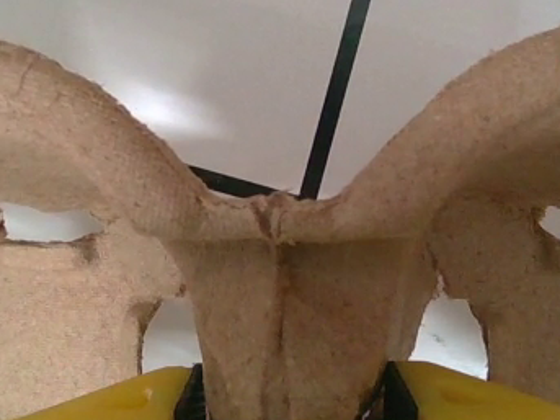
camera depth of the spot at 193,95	5.5 in
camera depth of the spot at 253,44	5.4 in
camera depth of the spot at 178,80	5.5 in
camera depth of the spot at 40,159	3.1 in
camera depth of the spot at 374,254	3.1 in
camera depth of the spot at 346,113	5.4 in
